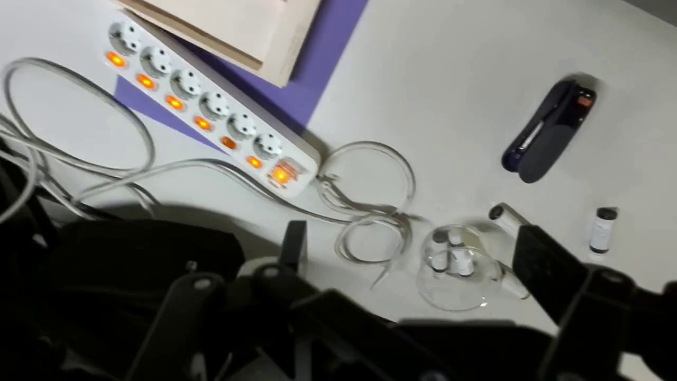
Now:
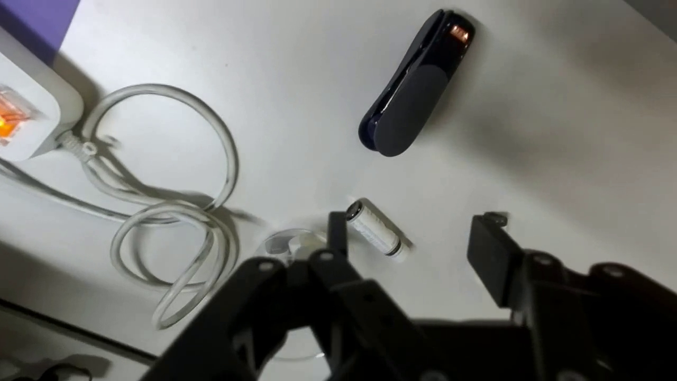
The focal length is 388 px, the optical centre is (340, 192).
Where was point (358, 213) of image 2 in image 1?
[500, 214]
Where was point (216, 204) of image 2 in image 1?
[399, 211]
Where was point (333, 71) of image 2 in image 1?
[484, 122]
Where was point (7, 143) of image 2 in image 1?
[285, 187]
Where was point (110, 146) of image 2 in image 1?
[333, 180]
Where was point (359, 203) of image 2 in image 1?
[500, 207]
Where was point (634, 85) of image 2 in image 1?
out of view
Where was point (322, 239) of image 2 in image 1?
[471, 231]
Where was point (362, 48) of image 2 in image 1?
[505, 106]
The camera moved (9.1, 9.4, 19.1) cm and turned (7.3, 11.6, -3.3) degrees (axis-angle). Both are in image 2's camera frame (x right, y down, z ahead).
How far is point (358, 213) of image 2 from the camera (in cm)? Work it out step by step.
In image 1: (500, 214)
Lens distortion: small
Corrected for the turn = (500, 214) rotated by (-7.3, -11.6, 3.3) degrees = (413, 268)
Parallax in x = 413 - 358 = 55 px
Pixels from centre = 413 - 340 = 73 px
Depth = (focal length * move right - pixels from centre * move ahead) / parallax = (388 * 9.1 - 73 * 19.1) / 55 = (3530.8 - 1394.3) / 55 = 2136.5 / 55 = 38.8 cm
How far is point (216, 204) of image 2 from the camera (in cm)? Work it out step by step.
In image 1: (399, 211)
Lens distortion: small
Corrected for the turn = (399, 211) rotated by (-7.3, -11.6, 3.3) degrees = (318, 262)
Parallax in x = 318 - 216 = 102 px
Pixels from centre = 318 - 340 = -22 px
Depth = (focal length * move right - pixels from centre * move ahead) / parallax = (388 * 9.1 - (-22) * 19.1) / 102 = (3530.8 - (-420.2)) / 102 = 3951 / 102 = 38.7 cm
